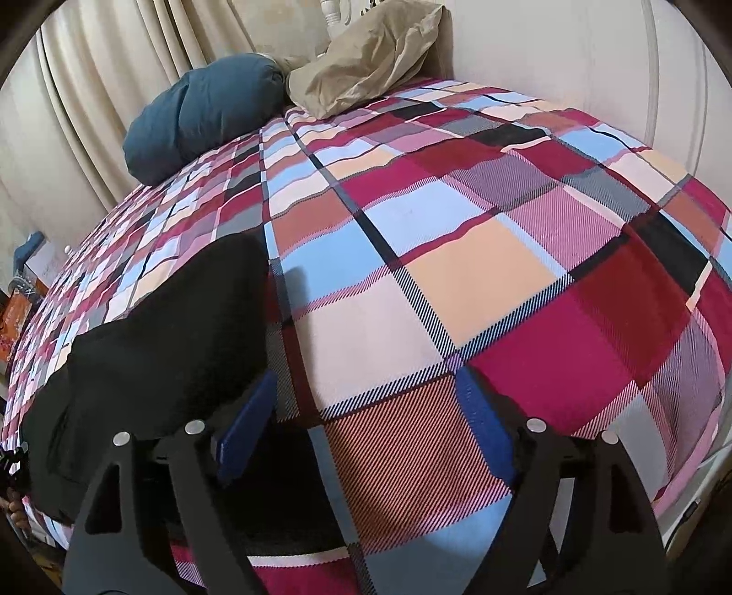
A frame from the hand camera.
What's the z-distance of the dark blue pillow at (201,115) from the camera? I need it in centimetres. Number only.
53.2
Work out which of the tan pillow at (366,64) and the plaid bedspread at (458,256) is closer to the camera.
plaid bedspread
In this image, which is closer: the point at (277,191) or the point at (361,245)?
point at (361,245)
In this photo, does the point at (321,155) lie less than 56 centimeters from the point the shot was taken from? Write 1 for yes and 0 for no.
1
Tell me how far into the scene the point at (480,278) sits, measured from the camera. I need it in centimetres. Number only.
13.0
What distance separates the point at (390,78) from the camera? I need it in centimetres. Number only.
40.6
Depth check: which is nearer the camera, the point at (183,100) or the point at (284,311)?
point at (284,311)
Kindly provide the distance between the point at (321,155) and the tan pillow at (366,64). I need it in centimetres. Number only.
27.1
